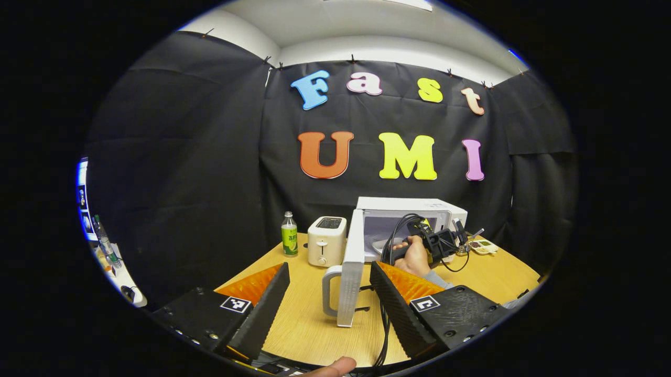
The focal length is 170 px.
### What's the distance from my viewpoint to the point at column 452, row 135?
approximately 79.7 cm

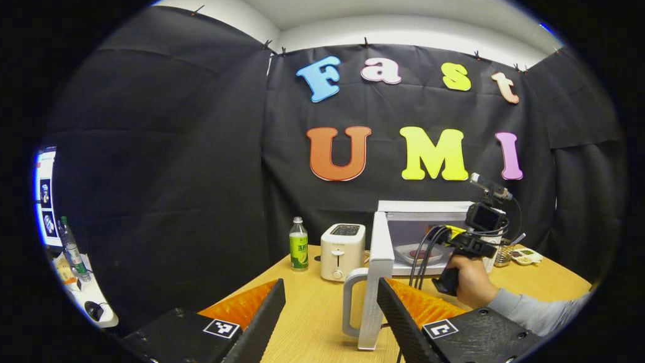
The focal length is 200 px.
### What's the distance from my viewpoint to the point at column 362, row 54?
approximately 94.6 cm

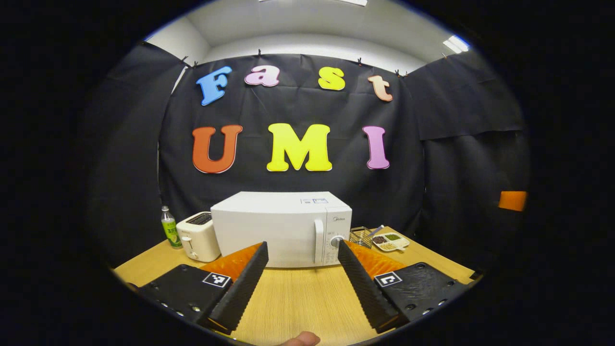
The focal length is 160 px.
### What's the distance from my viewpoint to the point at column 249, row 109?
approximately 75.7 cm

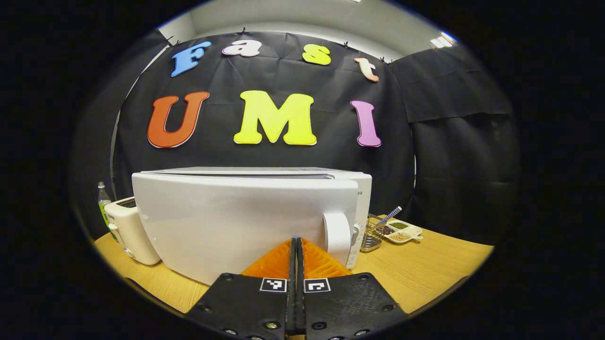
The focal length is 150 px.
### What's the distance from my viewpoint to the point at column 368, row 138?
approximately 68.9 cm

